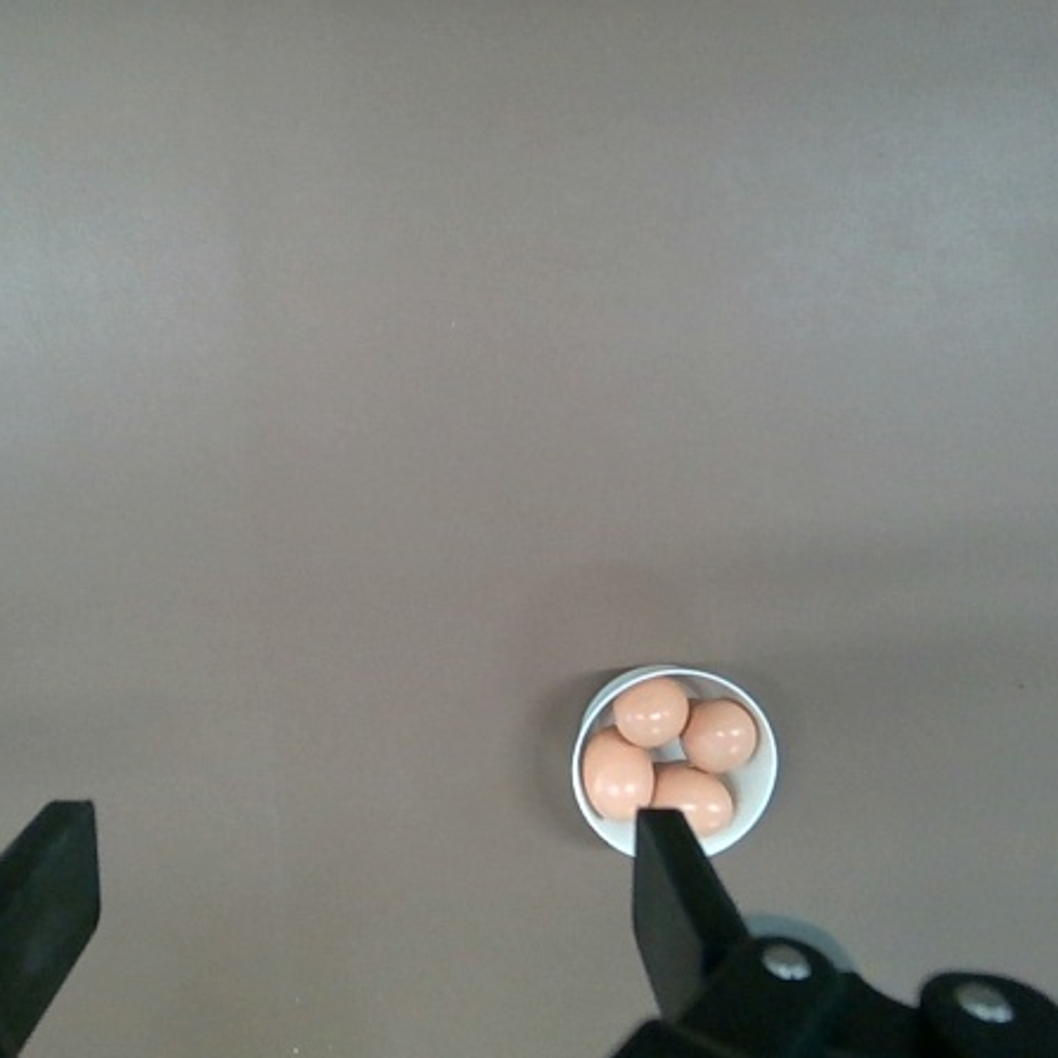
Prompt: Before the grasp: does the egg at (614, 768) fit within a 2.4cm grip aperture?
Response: No.

